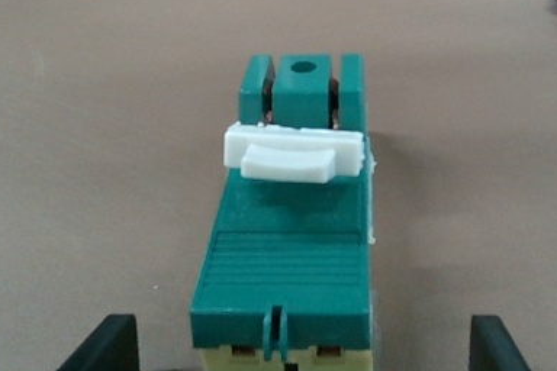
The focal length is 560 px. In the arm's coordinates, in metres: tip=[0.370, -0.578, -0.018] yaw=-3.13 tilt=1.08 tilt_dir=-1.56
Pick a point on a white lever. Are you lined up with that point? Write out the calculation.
White lever: at (286, 151)
Spot straight below the gripper: (302, 349)
Offset right in the image ≈ -0.001 m
Offset up in the image ≈ 0.020 m
Image right, in the arm's axes = (cos(yaw), sin(yaw)) = (cos(-3.13), sin(-3.13)) = (-1.000, -0.012)
Image up, in the arm's axes = (-sin(yaw), cos(yaw)) = (0.012, -1.000)
Move = offset right × image right + offset up × image up = -0.001 × (-1.000, -0.012) + 0.020 × (0.012, -1.000) = (0.001, -0.020) m
New position = tip + move = (0.370, -0.578) + (0.001, -0.020) = (0.371, -0.598) m
Distance to move = √(0.001² + (-0.020)²) = 0.02002 m
Lined up (within 0.02 m)? 0.02002 ≥ 0.02, so no
